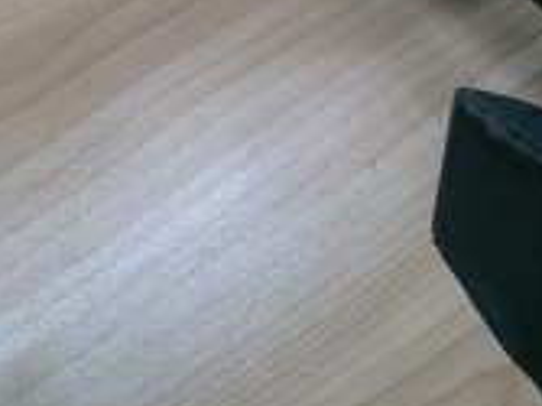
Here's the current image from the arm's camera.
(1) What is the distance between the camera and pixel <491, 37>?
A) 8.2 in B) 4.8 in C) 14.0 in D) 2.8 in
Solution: A
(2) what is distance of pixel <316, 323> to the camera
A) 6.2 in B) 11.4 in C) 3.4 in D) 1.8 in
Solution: A
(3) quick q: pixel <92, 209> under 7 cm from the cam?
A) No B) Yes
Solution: A
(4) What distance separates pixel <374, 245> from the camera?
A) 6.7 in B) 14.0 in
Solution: A
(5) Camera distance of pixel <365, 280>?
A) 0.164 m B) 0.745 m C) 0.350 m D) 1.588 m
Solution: A
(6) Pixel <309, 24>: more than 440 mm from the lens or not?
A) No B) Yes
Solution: A
